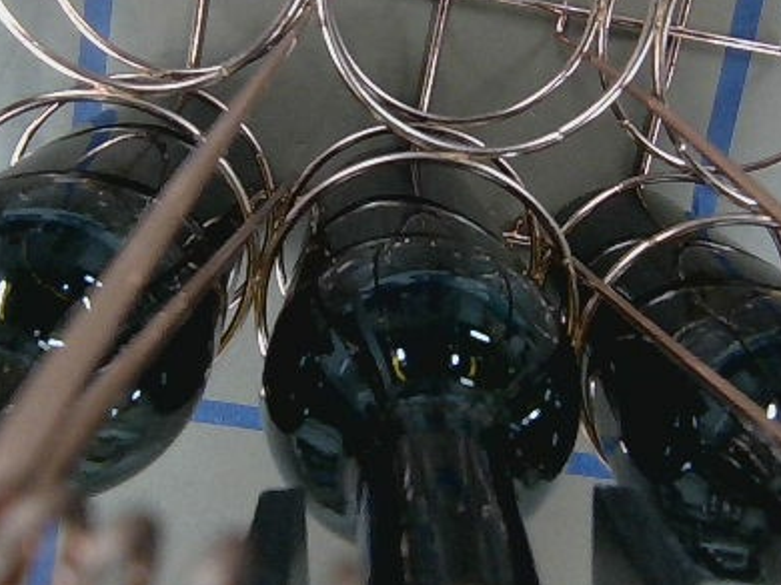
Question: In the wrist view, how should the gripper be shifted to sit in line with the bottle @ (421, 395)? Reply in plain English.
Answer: It needs 0.4 centimeters left and 2.0 centimeters up.

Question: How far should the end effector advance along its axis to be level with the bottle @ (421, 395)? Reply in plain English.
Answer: Looks like 1.7 centimeters.

